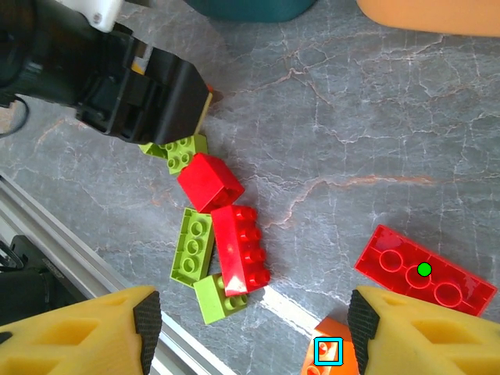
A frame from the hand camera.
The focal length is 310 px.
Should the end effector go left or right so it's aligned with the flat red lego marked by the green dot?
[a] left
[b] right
[b]
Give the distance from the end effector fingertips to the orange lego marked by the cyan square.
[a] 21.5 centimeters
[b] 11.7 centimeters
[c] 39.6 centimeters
[b]
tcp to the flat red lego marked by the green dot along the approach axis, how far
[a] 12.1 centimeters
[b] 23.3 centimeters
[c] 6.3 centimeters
[c]
